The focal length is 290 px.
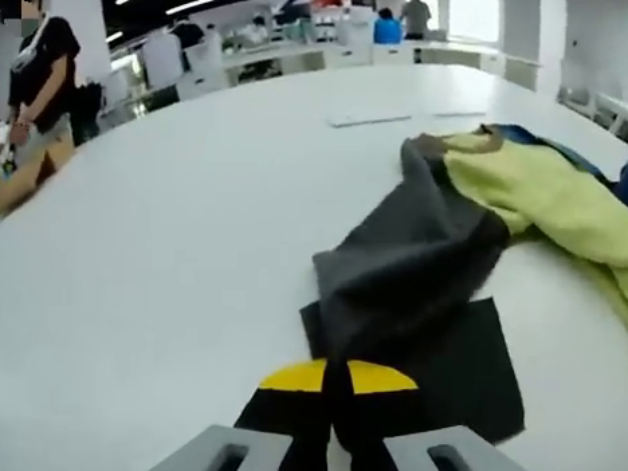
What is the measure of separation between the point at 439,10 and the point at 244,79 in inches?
150.72

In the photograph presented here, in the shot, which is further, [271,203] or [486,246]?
[271,203]

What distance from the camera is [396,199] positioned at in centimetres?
21.1

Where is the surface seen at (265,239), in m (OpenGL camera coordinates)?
(-0.039, -0.003, -0.224)

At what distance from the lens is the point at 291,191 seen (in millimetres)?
274

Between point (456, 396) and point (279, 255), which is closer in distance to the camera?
point (456, 396)

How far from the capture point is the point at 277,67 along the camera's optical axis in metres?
4.150

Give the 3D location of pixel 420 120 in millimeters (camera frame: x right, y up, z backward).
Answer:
(167, 186, -407)

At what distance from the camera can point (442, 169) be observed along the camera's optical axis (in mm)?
248

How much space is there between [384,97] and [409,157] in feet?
1.109

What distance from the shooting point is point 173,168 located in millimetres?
375

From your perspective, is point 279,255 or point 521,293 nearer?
point 521,293

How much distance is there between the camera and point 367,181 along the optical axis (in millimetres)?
271

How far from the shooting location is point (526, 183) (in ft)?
0.668

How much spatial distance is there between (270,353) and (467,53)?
3254mm

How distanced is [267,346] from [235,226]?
0.403 ft

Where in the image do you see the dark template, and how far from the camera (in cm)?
(458, 375), 11.5 cm

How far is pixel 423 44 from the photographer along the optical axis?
2066 millimetres

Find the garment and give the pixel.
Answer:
(525, 214)

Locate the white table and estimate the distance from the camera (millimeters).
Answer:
[163, 274], 207 millimeters
